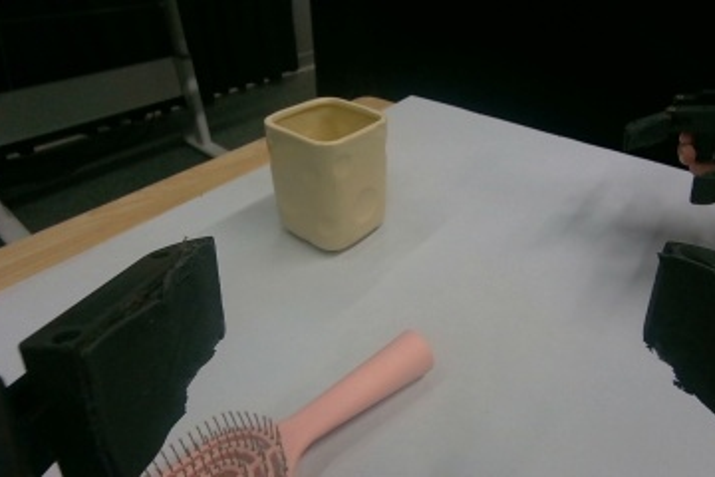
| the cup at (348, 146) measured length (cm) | 14 |
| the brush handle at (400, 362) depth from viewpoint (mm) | 271 |
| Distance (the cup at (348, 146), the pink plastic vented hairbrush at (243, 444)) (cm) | 21 |
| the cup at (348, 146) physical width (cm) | 10 |
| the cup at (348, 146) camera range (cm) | 33 |
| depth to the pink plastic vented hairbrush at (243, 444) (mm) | 227 |
